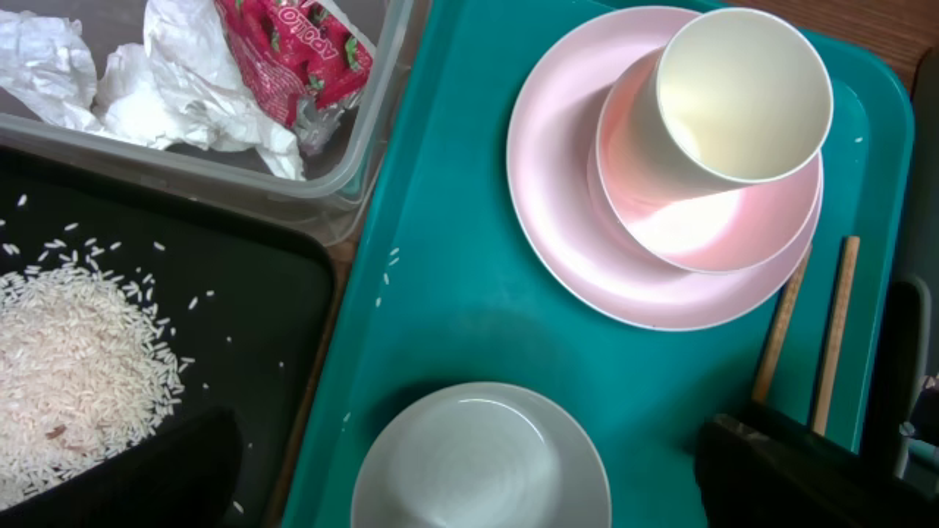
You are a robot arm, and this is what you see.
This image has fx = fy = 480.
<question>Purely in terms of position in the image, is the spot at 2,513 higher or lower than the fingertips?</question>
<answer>The spot at 2,513 is lower in the image.</answer>
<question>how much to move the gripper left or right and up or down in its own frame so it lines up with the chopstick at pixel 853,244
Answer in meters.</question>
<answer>To line the gripper up with the chopstick at pixel 853,244 in its own frame, it should move 0.237 meters right and 0.044 meters down.</answer>
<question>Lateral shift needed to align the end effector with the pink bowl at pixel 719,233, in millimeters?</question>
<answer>My estimate is 147 millimeters right.</answer>
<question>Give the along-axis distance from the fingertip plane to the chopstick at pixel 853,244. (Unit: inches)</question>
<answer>7.8 inches.</answer>
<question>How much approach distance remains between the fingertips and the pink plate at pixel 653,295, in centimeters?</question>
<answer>16.5 centimeters or so.</answer>
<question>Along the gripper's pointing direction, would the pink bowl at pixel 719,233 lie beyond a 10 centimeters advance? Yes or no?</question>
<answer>Yes</answer>
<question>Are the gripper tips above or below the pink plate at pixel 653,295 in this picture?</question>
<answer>In the picture, the gripper tips are below the pink plate at pixel 653,295.</answer>
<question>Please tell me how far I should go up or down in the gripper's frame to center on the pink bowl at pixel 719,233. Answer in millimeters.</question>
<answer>The TCP, moving up or down in the tool frame to center on the pink bowl at pixel 719,233, needs to go 34 millimeters down.</answer>
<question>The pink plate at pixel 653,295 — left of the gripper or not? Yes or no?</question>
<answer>No</answer>
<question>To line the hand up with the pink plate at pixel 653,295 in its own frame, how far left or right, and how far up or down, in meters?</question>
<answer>Move the gripper 0.104 meters right and 0.062 meters down.</answer>
